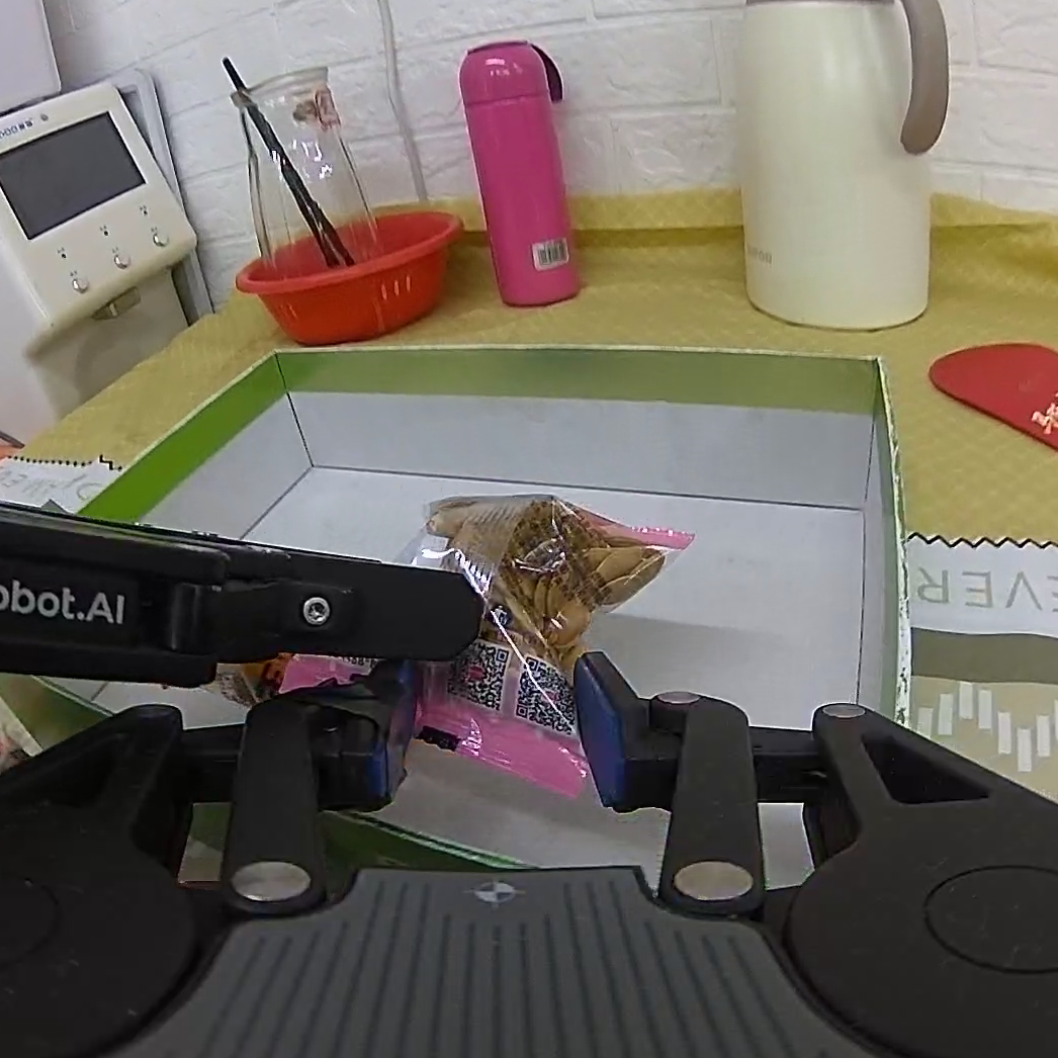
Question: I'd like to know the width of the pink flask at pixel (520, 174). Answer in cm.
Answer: Probably around 6.3 cm.

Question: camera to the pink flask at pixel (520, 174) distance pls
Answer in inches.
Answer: Approximately 20.0 in.

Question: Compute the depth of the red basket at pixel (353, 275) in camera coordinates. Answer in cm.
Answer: 49.7 cm, roughly.

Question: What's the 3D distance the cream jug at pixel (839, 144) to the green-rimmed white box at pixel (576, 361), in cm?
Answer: It's about 24.1 cm.

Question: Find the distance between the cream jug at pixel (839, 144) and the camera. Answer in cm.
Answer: It's about 38.0 cm away.

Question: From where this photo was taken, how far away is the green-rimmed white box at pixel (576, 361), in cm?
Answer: The depth is 29.6 cm.

